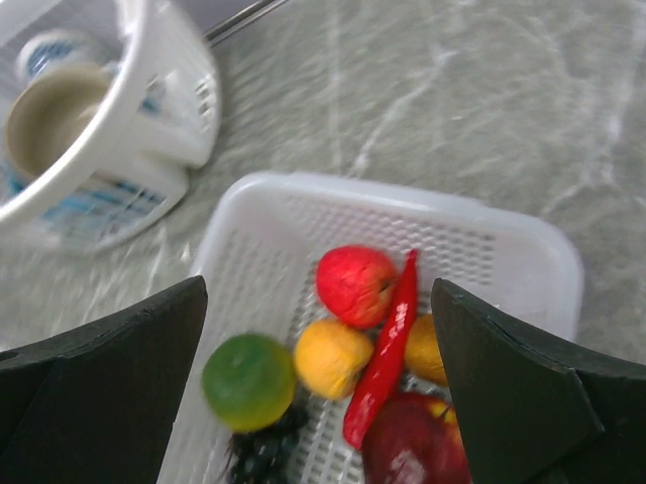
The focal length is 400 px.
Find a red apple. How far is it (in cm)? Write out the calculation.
Pixel: (355, 276)
Endpoints: (315, 275), (392, 294)
Apparent size = sqrt((392 - 315)**2 + (294 - 275)**2) = 79 px
Real size ~ 6.4 cm
Distance = focal length * real size / apparent size = 400 * 6.4 / 79 = 32.4 cm
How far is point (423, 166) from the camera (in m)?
0.384
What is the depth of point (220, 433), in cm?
34.4
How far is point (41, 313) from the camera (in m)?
0.541
